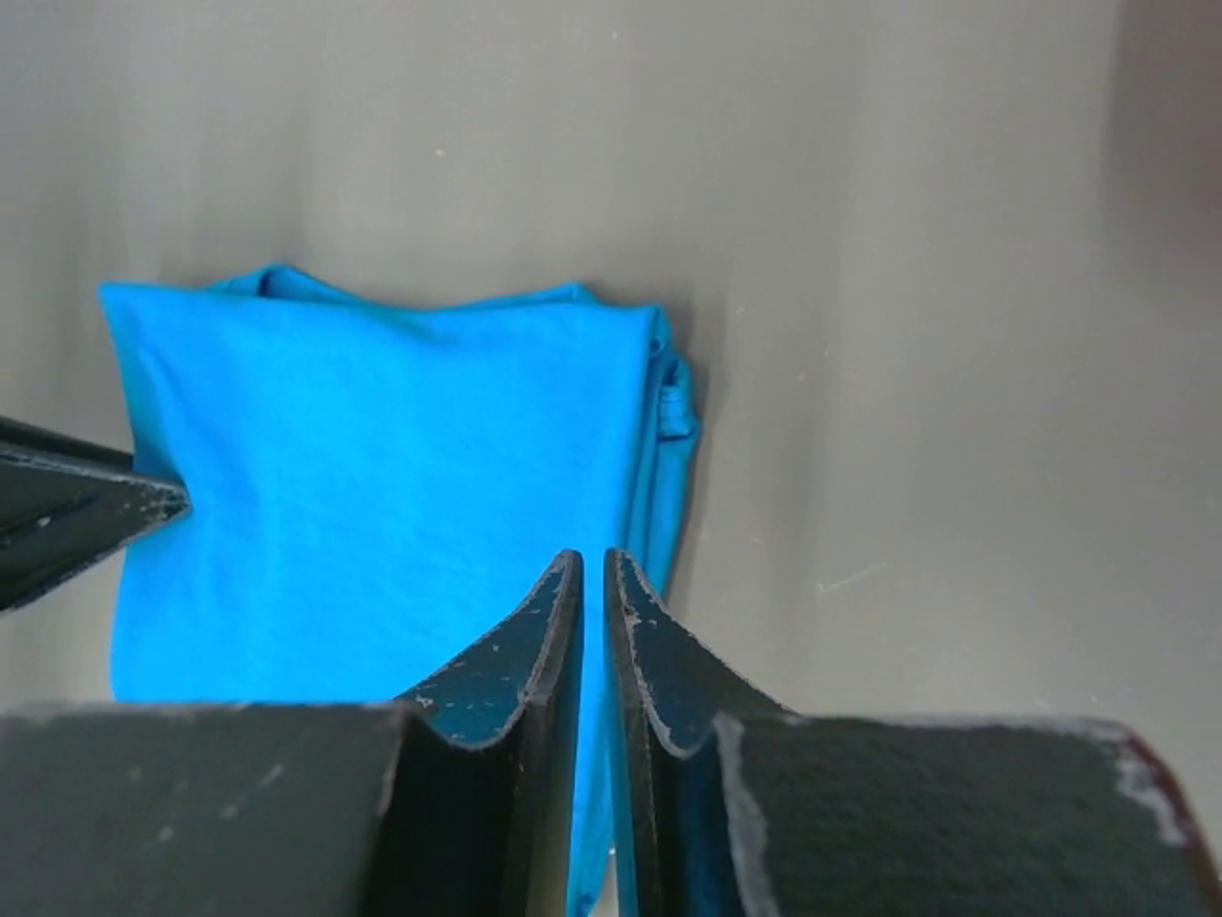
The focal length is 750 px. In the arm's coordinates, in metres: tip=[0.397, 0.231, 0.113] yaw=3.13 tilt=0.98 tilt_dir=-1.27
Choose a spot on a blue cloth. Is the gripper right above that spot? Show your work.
Blue cloth: at (388, 467)
Going straight down, the gripper lands at: (721, 539)
Gap right in the picture ≈ -0.120 m
Gap up in the picture ≈ 0.024 m
Picture right, in the arm's axes = (cos(yaw), sin(yaw)) = (cos(3.13), sin(3.13)) = (-1.000, 0.012)
Picture up, in the arm's axes = (-sin(yaw), cos(yaw)) = (-0.012, -1.000)
Move = gap right × picture right + gap up × picture up = -0.120 × (-1.000, 0.012) + 0.024 × (-0.012, -1.000) = (0.120, -0.025) m
Goal = tip + move = (0.397, 0.231) + (0.120, -0.025) = (0.517, 0.206) m
Distance to move = √(0.120² + (-0.025)²) = 0.123 m
Lined up (within 0.02 m)? 0.123 ≥ 0.02, so no
